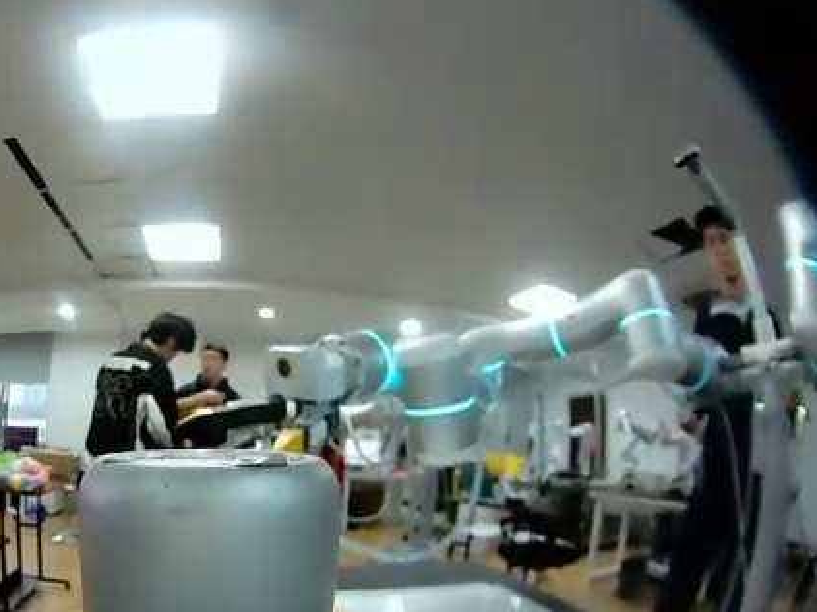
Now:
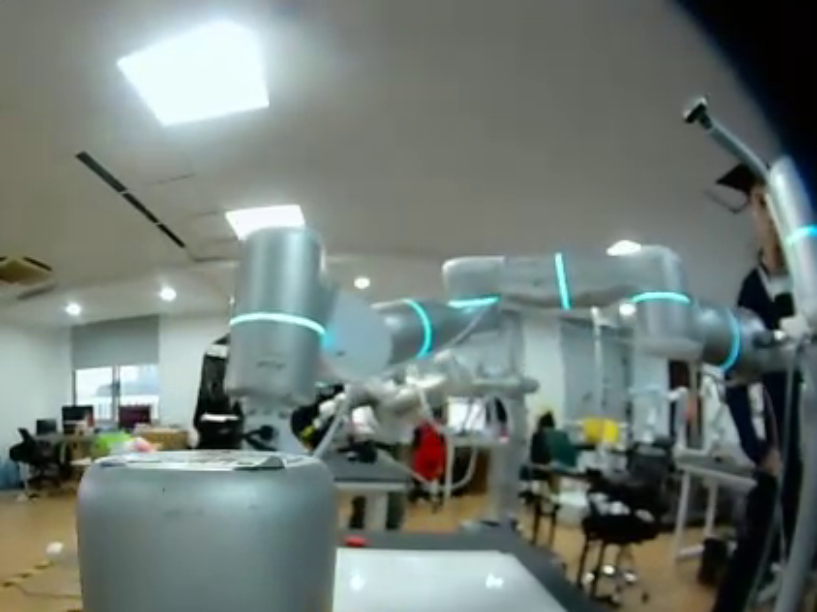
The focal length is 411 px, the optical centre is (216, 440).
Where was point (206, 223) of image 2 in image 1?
[119, 236]
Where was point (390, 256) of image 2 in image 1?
[299, 288]
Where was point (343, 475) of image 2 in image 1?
hidden
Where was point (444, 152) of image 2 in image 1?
[380, 184]
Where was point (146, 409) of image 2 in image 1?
[32, 431]
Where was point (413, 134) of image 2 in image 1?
[353, 163]
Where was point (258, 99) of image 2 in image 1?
[206, 105]
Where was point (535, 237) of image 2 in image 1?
[452, 277]
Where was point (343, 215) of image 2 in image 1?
[262, 241]
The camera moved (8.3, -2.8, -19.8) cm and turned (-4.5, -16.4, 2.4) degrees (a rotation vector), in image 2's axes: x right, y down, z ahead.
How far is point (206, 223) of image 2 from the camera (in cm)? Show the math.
In image 1: (119, 236)
Lens distortion: too large to triangulate
Depth by eye ≈ 314.2 cm
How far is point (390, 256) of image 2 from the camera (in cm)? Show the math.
In image 1: (299, 288)
Lens distortion: too large to triangulate
Depth by eye ≈ 361.6 cm
